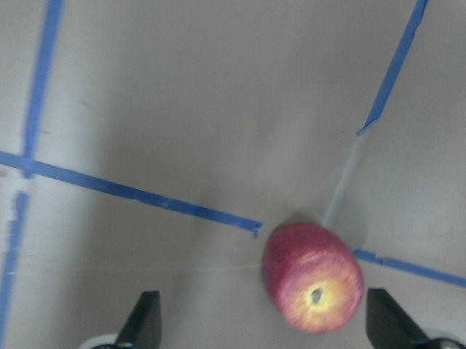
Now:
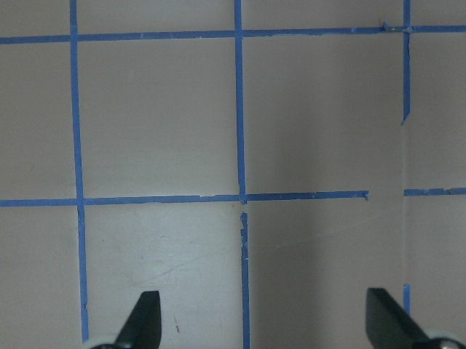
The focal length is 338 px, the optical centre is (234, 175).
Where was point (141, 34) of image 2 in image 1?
out of view
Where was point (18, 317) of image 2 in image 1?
out of view
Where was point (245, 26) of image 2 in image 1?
out of view
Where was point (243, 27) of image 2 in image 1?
out of view
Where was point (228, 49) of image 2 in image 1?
out of view
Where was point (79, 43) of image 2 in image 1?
out of view
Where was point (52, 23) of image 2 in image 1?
out of view
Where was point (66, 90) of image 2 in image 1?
out of view
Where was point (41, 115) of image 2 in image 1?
out of view
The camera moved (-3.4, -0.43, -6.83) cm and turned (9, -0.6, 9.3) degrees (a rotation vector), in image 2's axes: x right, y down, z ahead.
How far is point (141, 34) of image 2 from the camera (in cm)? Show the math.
In image 1: out of view, so can't triangulate
Depth ≈ 48.8 cm
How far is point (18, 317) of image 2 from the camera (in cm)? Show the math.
In image 1: out of view, so can't triangulate
Depth ≈ 50.2 cm
